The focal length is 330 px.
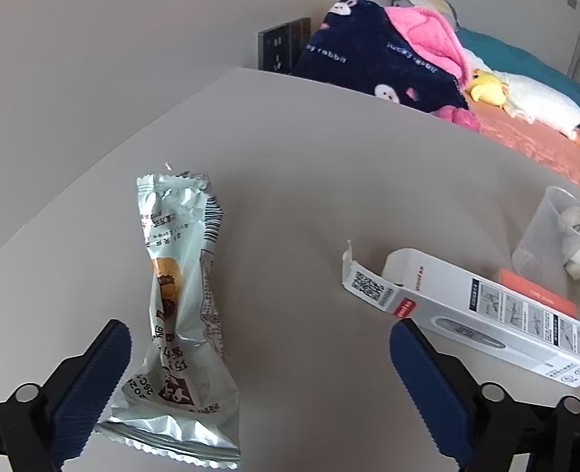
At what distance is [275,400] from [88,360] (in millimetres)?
80

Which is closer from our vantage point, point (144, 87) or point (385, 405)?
point (385, 405)

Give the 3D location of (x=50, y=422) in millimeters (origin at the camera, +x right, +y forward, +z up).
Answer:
(-54, 51, -43)

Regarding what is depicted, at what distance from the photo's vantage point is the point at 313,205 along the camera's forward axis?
20.7 cm

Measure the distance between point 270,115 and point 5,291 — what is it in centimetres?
25.6

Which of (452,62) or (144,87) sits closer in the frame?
(144,87)

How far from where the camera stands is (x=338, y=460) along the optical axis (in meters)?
0.11

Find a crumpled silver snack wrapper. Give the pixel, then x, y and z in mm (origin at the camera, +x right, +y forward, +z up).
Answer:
(176, 316), at (-46, 126, -33)

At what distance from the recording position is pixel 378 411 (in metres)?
0.12

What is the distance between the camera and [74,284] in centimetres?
15.3

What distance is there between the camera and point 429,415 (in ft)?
0.26

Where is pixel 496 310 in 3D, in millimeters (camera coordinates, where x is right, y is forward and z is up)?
(99, 131, -34)

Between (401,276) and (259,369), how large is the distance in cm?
7.6

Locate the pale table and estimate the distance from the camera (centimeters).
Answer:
(313, 178), 22.6 centimeters

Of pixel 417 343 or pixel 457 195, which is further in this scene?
pixel 457 195

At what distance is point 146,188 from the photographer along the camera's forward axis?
5.08 inches

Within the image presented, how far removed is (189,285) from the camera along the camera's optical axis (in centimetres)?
13.2

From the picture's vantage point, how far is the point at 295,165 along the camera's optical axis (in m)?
0.23

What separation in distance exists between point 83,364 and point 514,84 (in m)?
1.66

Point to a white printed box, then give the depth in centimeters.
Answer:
[488, 316], 12.8 centimeters
